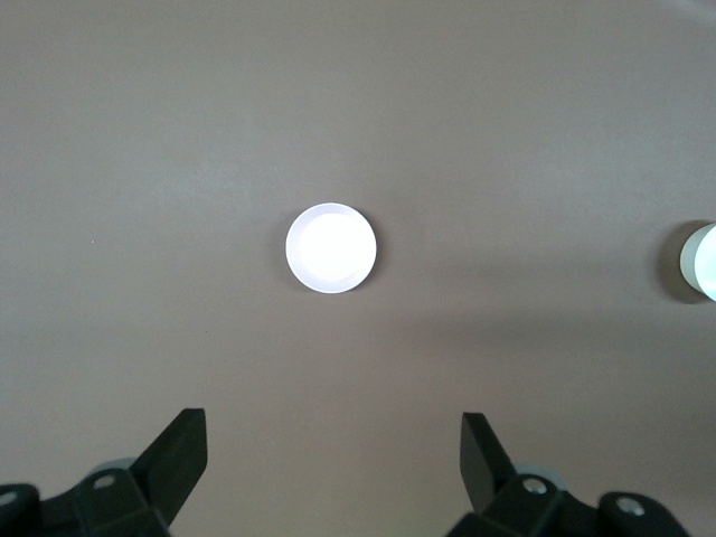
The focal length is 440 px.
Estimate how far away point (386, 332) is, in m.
0.63
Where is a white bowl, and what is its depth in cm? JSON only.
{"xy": [331, 247], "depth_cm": 61.4}
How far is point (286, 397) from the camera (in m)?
0.64
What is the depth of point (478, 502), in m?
0.12
